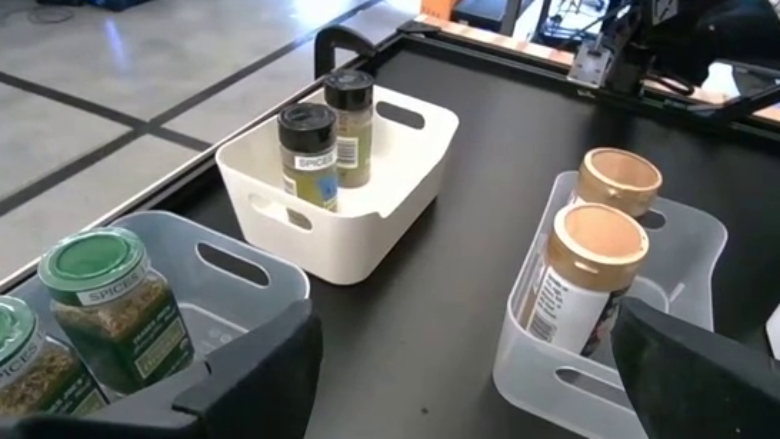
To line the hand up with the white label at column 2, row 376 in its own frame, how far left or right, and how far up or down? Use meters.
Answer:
Left: 0.184 m and down: 0.060 m
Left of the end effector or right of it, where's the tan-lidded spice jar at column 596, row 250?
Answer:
Right
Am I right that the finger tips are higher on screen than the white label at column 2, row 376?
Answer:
Yes
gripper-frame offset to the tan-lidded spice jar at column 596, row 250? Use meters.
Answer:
Right: 0.096 m, down: 0.047 m and forward: 0.172 m
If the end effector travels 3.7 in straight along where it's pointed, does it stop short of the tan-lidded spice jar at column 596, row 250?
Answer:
Yes
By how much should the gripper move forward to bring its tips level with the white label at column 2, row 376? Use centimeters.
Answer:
6.1 cm
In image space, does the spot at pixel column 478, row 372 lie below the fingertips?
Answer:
Yes
